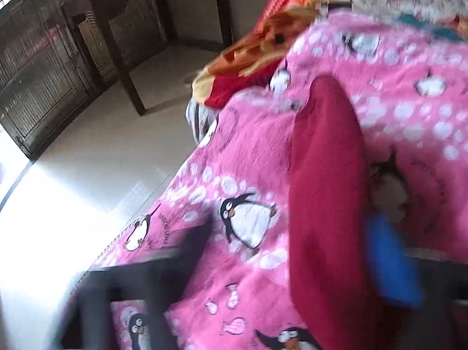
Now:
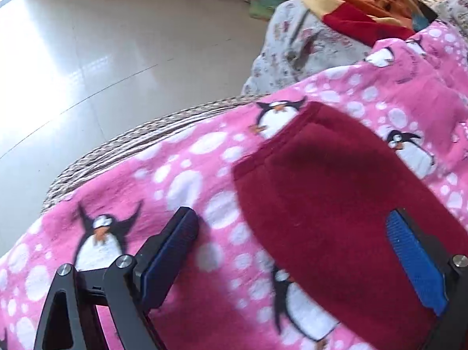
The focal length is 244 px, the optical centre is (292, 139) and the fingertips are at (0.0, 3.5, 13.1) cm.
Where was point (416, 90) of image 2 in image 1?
[235, 149]
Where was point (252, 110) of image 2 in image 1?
[129, 231]
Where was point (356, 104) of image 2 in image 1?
[199, 189]
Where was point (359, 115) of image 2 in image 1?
[201, 198]
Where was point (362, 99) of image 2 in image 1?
[203, 182]
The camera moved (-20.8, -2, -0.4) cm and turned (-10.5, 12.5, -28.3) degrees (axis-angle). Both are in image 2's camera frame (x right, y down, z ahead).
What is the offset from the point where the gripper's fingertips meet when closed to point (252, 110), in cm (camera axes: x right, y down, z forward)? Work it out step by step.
Same point in image 1: (129, 231)
Lens distortion: too large to triangulate
Depth by eye ≈ 16.9 cm
Right of the camera = (x - centre x) * depth / focal length = (252 - 292) * 16.9 / 244 = -2.8 cm
Down from the camera = (y - centre y) * depth / focal length = (110 - 139) * 16.9 / 244 = -2.0 cm
From the fingertips = (right, down, depth) - fingertips = (-2.8, -2.0, 16.9) - (0.0, 3.5, 13.1) = (-2.8, -5.5, 3.8) cm
Between the fingers? no
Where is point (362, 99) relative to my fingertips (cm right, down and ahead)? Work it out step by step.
Same point in image 1: (203, 182)
Lens distortion: small
Corrected for the turn = (203, 182) rotated by (10.5, -12.5, 28.3) degrees = (138, 74)
Disparity in x = 138 - 362 = -224 px
Pixels from centre = 138 - 292 = -154 px
Depth = (focal length * move right - pixels from centre * move ahead) / disparity = (244 * (-20.8) - (-154) * (-0.4)) / (-224) = (-5075.2 - 61.6) / (-224) = -5136.8 / (-224) = 22.9 cm
Right of the camera ≈ 6.9 cm
Down from the camera ≈ -3.9 cm
From the fingertips = (right, down, depth) - fingertips = (6.9, -3.9, 22.9) - (0.0, 3.5, 13.1) = (6.9, -7.4, 9.8) cm
Between the fingers? no
